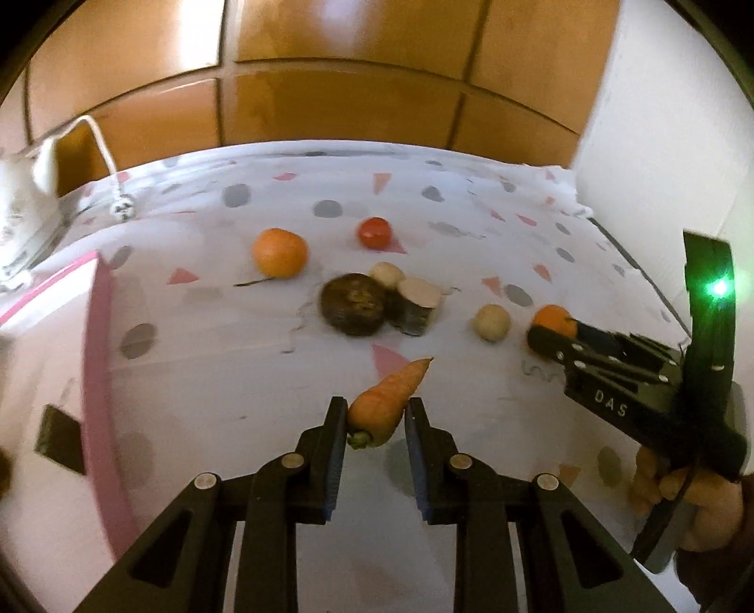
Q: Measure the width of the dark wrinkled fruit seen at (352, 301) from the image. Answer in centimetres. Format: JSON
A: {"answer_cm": 4.0}
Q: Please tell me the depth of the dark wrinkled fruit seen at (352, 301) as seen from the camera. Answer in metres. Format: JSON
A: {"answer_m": 0.169}
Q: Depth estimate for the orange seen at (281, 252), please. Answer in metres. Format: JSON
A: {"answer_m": 0.184}
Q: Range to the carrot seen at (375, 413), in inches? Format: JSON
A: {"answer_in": 4.3}
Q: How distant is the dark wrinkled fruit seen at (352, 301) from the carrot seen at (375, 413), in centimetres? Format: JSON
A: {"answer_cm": 7.8}
